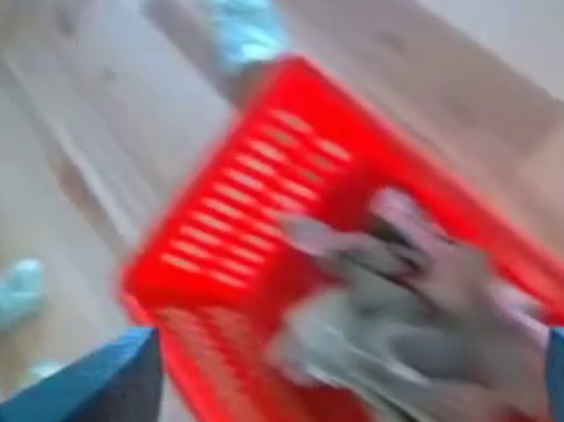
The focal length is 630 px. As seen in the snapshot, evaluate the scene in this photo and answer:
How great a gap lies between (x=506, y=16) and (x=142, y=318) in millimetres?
179

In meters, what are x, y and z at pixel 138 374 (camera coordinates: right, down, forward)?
(-0.021, 0.024, 0.093)

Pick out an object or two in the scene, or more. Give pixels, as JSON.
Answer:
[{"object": "red mesh basket", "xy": [309, 277]}]

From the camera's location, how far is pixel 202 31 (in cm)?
33.3

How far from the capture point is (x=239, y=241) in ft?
0.848

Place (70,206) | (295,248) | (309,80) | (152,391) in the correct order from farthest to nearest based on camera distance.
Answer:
(70,206)
(295,248)
(309,80)
(152,391)

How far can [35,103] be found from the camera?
399mm

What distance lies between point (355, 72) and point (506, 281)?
0.117 metres

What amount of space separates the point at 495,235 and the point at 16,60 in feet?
1.137

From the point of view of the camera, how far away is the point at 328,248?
23.9 centimetres

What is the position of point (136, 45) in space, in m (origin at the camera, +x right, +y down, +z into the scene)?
(-0.080, -0.092, 0.360)

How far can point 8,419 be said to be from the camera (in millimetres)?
73

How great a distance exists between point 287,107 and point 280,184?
0.034 meters

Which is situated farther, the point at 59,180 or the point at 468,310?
the point at 59,180

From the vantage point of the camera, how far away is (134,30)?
1.191ft

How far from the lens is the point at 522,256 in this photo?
0.591 feet

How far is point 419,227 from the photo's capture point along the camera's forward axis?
225 millimetres

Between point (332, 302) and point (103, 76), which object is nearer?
point (332, 302)
